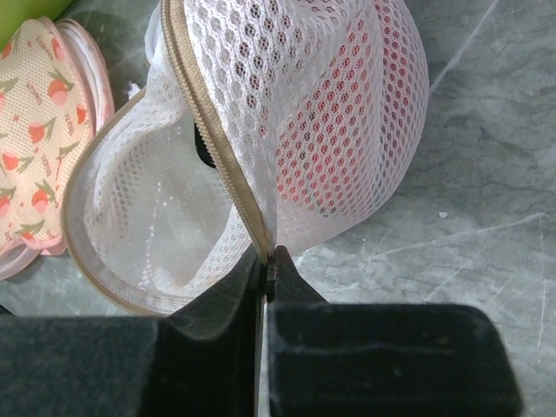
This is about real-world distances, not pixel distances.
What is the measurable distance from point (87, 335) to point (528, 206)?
0.695 feet

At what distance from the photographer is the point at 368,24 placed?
0.437 feet

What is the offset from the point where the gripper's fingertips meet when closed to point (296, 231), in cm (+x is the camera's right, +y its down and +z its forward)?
(1.2, -0.8, 2.2)

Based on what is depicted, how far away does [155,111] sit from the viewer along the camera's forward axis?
7.04 inches

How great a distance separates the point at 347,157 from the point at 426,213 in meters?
0.088

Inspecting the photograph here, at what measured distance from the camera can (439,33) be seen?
0.665 ft

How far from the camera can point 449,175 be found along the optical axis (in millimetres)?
205

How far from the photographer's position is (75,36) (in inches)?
11.77

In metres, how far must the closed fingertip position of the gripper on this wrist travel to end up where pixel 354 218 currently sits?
0.053

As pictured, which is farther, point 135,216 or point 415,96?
point 135,216

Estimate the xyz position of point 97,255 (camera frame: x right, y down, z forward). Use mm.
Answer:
(-96, 25, 202)

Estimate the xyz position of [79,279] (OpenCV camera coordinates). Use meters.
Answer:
(-0.195, 0.070, 0.371)

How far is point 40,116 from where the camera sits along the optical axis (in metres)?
0.343

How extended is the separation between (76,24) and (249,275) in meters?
0.300

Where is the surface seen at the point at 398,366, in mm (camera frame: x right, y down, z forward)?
(10, 13, 31)

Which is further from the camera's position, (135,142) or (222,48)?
(135,142)

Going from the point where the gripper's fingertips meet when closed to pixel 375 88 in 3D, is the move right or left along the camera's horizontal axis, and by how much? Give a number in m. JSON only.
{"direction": "right", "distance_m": 0.041}

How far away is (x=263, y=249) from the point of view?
118 mm

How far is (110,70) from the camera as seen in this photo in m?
0.328

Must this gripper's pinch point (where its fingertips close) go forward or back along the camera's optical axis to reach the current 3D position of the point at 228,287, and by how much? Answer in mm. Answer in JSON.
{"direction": "back", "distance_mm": 50}

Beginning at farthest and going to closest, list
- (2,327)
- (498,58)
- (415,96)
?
(498,58), (415,96), (2,327)

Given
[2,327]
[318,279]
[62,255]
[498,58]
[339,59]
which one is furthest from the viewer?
[62,255]

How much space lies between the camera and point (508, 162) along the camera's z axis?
19.1 centimetres

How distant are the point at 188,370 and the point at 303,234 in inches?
5.30

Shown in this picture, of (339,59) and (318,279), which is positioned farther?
(318,279)

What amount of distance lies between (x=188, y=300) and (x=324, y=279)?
0.295 ft

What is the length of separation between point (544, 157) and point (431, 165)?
0.053 meters
